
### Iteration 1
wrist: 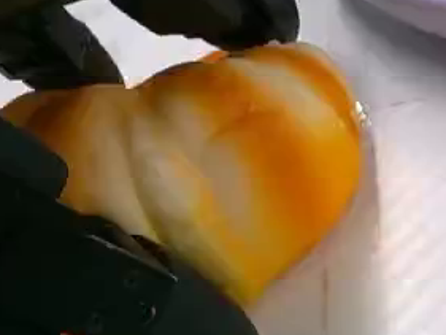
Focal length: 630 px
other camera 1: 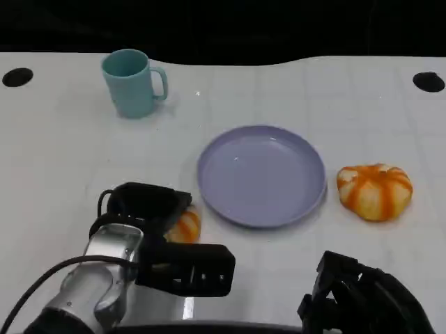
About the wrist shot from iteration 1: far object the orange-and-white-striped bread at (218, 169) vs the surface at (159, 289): The orange-and-white-striped bread at (218, 169).
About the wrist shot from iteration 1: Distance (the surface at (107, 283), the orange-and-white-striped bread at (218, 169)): 36 mm.

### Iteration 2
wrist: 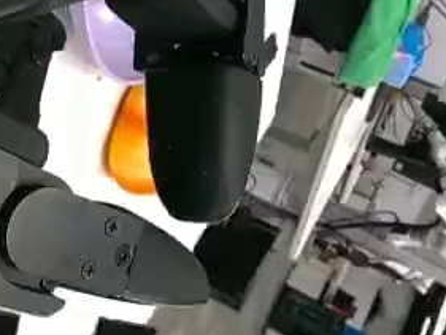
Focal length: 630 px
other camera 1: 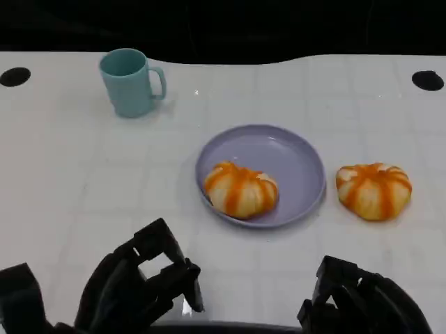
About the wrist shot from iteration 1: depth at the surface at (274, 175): 125 mm.
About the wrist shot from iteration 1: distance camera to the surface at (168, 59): 222 mm.
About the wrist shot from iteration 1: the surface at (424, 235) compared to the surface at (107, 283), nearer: The surface at (107, 283).
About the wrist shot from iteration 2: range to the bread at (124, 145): 434 mm.
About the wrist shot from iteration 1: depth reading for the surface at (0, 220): 87 mm.
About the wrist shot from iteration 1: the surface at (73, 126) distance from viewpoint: 119 mm.
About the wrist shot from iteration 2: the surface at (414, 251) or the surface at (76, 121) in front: The surface at (76, 121).
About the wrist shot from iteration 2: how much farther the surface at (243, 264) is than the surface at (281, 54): 1869 mm.
